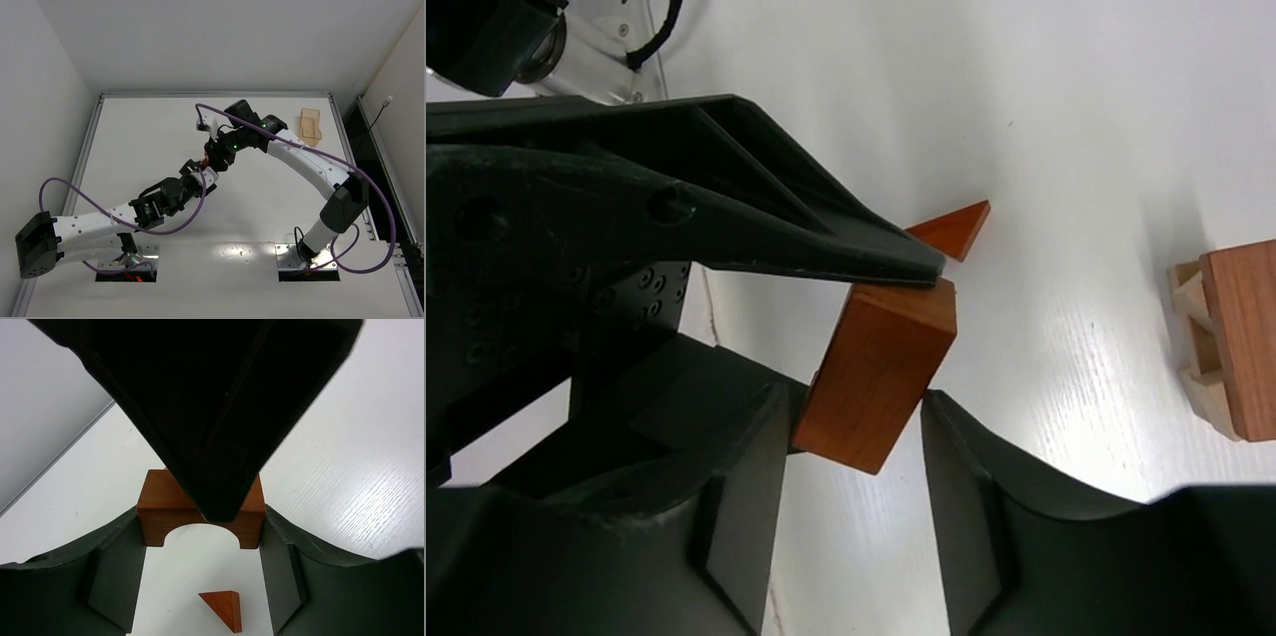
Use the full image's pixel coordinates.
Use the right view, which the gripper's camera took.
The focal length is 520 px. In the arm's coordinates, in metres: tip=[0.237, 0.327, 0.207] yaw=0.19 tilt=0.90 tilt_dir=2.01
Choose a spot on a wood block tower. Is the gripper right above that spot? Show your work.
Wood block tower: pixel (1235, 337)
Where the gripper would land: (851, 400)
Error right in the image ≈ 0.141 m
Error up in the image ≈ 0.016 m
Image right, in the arm's axes = (cos(yaw), sin(yaw)) = (cos(0.19), sin(0.19)) = (0.982, 0.189)
Image up, in the arm's axes = (-sin(yaw), cos(yaw)) = (-0.189, 0.982)
Move = error right × image right + error up × image up = 0.141 × (0.982, 0.189) + 0.016 × (-0.189, 0.982) = (0.135, 0.042) m
New position = tip + move = (0.237, 0.327) + (0.135, 0.042) = (0.372, 0.369) m
Length of the move = √(0.135² + 0.042²) = 0.141 m
Lined up (within 0.02 m)? 0.141 ≥ 0.02, so no
